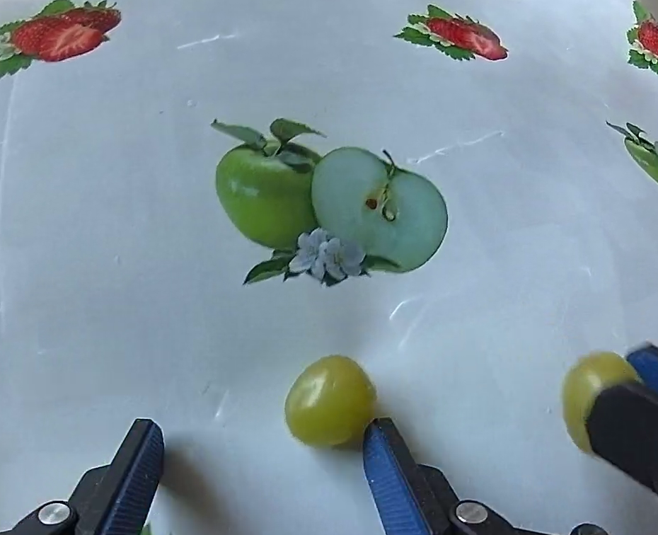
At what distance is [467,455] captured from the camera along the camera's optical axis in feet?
0.40

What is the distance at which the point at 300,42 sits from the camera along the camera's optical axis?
214mm

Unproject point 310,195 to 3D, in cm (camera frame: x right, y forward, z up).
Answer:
(-0.7, 16.3, 2.7)

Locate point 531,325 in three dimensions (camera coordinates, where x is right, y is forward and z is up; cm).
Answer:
(7.7, 15.1, -1.9)

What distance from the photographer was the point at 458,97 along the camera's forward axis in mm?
219

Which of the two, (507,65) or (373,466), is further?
(507,65)

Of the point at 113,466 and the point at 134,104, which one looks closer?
the point at 113,466

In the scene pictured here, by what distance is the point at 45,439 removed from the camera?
0.334ft

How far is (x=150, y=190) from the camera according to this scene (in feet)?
0.48

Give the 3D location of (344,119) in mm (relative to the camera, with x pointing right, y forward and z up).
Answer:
(9, 189, 67)

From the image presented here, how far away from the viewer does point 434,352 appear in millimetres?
141

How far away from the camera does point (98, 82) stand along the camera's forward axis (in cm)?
16.6

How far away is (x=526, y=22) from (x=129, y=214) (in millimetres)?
357

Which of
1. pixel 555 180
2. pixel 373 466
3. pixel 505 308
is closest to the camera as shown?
pixel 373 466

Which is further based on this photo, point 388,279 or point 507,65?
point 507,65

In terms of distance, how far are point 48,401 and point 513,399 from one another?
5.92 inches

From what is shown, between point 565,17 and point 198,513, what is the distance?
0.47 metres

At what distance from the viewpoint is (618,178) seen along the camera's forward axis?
209mm

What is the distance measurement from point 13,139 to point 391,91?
7.02 inches

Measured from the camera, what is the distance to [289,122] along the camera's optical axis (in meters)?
0.18

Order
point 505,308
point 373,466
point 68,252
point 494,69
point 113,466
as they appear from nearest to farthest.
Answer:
point 113,466, point 373,466, point 68,252, point 505,308, point 494,69

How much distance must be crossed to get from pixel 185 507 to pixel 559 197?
0.667ft

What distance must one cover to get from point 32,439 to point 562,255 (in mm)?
210
